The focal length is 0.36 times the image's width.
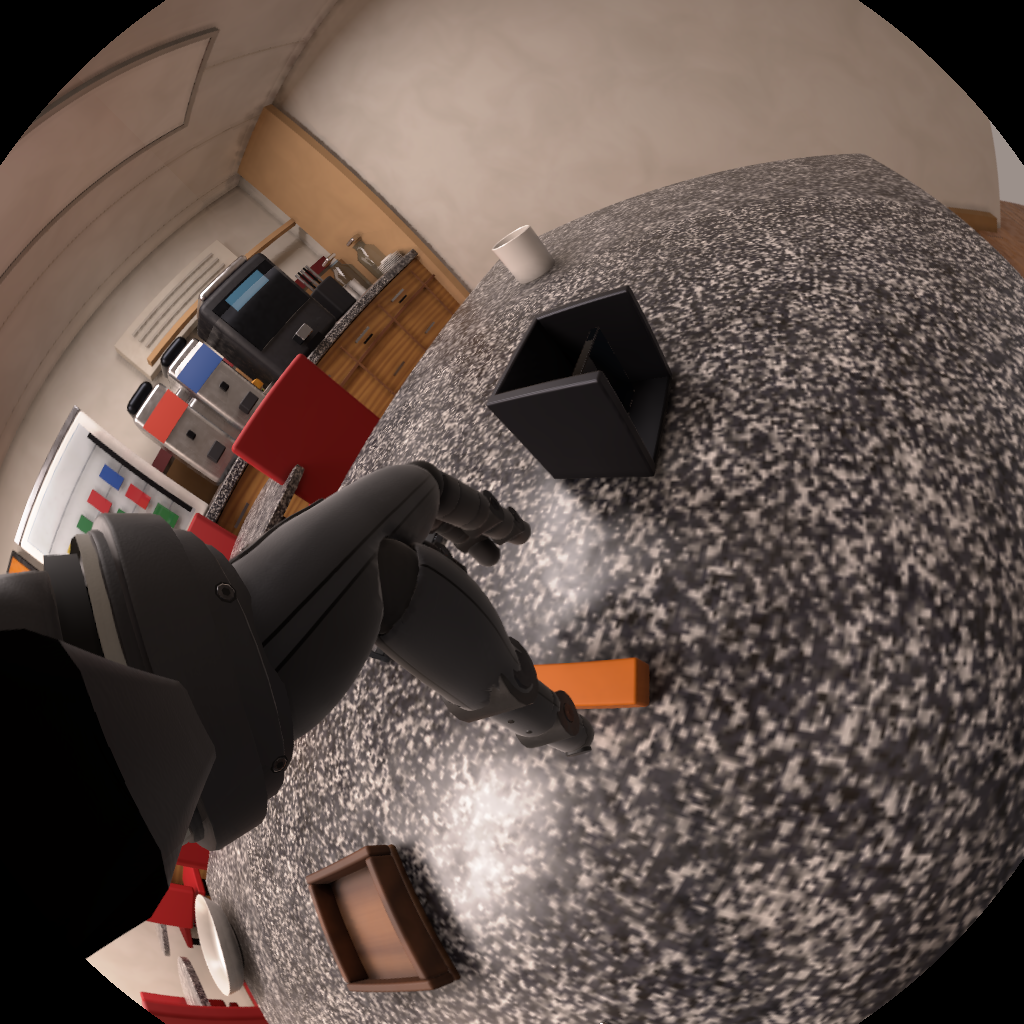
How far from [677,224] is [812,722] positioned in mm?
669

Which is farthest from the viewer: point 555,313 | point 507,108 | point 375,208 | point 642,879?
point 375,208

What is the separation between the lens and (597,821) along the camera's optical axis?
0.498 ft

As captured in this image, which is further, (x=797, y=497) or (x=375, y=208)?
(x=375, y=208)

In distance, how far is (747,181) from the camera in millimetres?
402

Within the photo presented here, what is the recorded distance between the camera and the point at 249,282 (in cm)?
158.4

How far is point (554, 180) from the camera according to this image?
1707mm

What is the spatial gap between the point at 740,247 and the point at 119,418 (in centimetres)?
364.0

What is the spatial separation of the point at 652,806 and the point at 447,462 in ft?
1.291

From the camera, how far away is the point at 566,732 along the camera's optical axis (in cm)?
11.1

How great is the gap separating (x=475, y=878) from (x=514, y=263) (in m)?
0.834

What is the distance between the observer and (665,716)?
0.167 meters

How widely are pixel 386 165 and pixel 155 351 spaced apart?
218.0 cm

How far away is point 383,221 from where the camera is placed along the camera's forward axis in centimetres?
217.9

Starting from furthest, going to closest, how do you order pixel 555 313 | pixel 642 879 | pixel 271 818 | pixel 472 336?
1. pixel 472 336
2. pixel 271 818
3. pixel 555 313
4. pixel 642 879

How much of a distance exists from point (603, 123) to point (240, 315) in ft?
7.892

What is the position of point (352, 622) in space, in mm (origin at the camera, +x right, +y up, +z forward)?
(-31, -21, 65)

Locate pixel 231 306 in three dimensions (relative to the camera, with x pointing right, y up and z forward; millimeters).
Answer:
(-1675, 1227, 1538)

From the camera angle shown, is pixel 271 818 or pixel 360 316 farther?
pixel 360 316

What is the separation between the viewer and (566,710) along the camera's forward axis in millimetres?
119

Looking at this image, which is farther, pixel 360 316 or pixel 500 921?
pixel 360 316

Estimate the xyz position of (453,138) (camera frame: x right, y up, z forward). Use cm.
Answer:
(-38.4, 245.2, 154.3)

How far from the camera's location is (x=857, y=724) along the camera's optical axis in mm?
101
